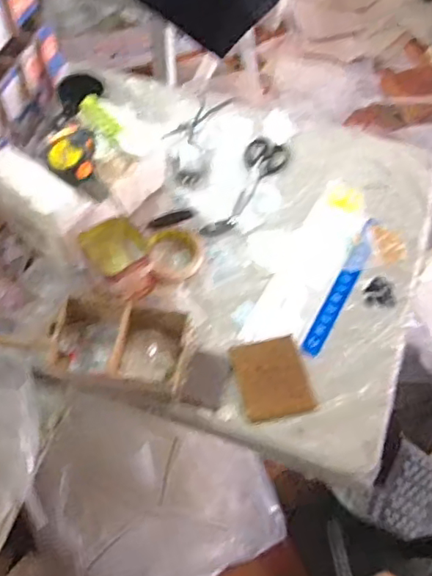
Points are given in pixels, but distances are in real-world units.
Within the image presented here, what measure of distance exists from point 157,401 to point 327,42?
6.677ft

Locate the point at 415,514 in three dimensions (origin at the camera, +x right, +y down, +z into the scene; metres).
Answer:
(0.491, 0.559, 1.353)

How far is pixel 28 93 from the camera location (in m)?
0.902

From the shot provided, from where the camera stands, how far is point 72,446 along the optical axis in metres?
1.114

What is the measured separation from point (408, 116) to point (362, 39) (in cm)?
39.5

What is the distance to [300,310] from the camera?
82.6 cm

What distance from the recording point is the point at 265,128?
39.46 inches

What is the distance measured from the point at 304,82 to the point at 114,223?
5.259 ft

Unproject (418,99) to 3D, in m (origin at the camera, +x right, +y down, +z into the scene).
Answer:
(0.763, -0.710, 2.148)

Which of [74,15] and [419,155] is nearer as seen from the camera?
[419,155]

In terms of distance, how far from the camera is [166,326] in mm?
757

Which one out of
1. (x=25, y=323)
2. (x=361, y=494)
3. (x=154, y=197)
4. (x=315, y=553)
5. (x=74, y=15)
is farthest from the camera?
(x=74, y=15)

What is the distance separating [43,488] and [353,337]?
0.700 meters

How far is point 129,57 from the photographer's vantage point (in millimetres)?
1778

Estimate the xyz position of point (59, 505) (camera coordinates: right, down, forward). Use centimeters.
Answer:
(-30.2, 42.0, 103.3)

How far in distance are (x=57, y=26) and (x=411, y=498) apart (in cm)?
169.9

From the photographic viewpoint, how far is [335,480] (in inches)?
28.78

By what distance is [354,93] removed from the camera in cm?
214.0

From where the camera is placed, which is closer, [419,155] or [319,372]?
[319,372]

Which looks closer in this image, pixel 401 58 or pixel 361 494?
pixel 361 494

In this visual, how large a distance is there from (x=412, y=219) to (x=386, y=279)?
12.8cm

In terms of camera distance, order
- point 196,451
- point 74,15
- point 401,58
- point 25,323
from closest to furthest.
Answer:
point 25,323, point 196,451, point 74,15, point 401,58

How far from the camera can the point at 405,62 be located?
86.92 inches
